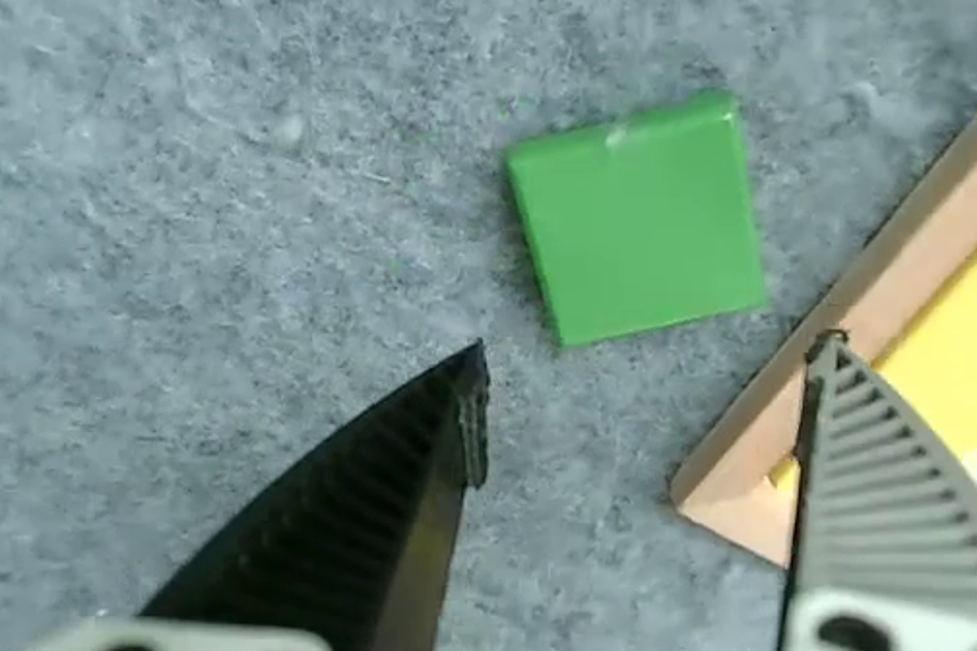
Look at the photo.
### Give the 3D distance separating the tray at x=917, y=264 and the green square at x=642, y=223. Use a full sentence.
The tray at x=917, y=264 and the green square at x=642, y=223 are 4.5 centimeters apart.

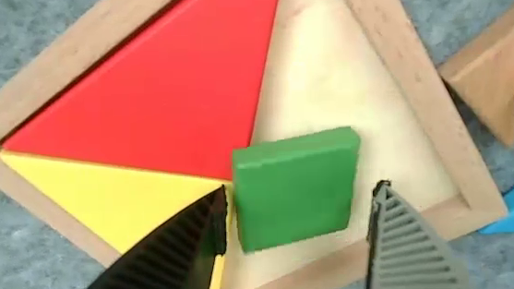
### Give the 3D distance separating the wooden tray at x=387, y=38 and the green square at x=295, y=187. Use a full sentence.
The wooden tray at x=387, y=38 and the green square at x=295, y=187 are 4.7 centimeters apart.

